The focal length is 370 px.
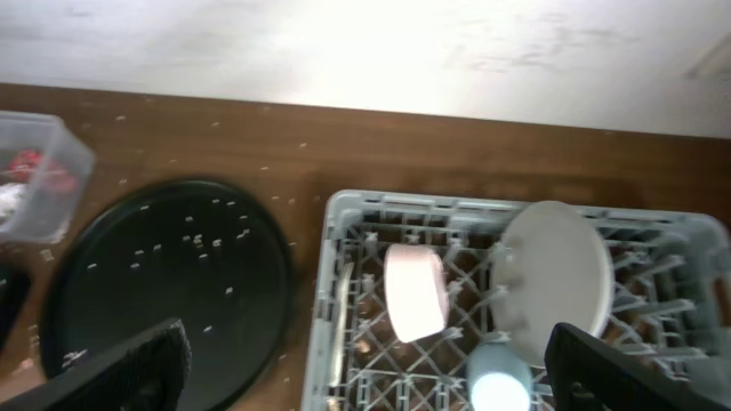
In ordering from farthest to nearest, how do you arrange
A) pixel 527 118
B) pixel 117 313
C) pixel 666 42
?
pixel 527 118 > pixel 117 313 > pixel 666 42

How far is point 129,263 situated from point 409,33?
20.95 inches

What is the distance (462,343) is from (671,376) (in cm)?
26.2

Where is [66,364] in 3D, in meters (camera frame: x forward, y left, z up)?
(0.502, 0.404, -0.219)

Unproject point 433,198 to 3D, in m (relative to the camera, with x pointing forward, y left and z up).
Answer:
(0.480, -0.092, 0.008)

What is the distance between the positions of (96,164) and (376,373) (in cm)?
58.1

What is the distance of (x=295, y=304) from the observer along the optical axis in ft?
1.73

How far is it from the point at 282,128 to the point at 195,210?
0.659 ft

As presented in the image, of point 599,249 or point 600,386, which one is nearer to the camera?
point 600,386

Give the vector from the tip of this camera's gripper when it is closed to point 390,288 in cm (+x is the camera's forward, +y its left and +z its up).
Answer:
(31.1, -3.1, -5.7)

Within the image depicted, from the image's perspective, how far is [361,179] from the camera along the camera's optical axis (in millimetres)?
605

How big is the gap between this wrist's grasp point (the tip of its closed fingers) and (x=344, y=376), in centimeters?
42.9

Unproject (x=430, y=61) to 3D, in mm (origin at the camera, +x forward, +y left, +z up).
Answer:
(546, -100, 212)

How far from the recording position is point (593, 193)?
58.0 centimetres

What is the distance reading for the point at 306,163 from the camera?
24.45 inches

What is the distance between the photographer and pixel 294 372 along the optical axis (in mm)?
493

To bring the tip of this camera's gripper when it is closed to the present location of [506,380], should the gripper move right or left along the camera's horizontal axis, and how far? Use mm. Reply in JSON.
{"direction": "right", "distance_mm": 150}

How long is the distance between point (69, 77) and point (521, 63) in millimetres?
787

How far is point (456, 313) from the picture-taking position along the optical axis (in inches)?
20.16

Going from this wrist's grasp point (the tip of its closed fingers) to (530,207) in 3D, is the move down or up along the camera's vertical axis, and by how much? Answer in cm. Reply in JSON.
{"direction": "up", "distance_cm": 3.2}

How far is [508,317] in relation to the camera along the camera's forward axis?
477mm

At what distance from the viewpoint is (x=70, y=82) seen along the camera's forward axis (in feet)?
2.29

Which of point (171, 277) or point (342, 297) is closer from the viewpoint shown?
point (342, 297)

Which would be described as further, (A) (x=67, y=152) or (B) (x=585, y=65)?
(A) (x=67, y=152)

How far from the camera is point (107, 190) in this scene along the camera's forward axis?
2.022 feet

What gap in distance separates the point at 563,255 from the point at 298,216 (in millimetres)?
369

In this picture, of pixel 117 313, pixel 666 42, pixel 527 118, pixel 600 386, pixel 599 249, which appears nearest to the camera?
pixel 600 386
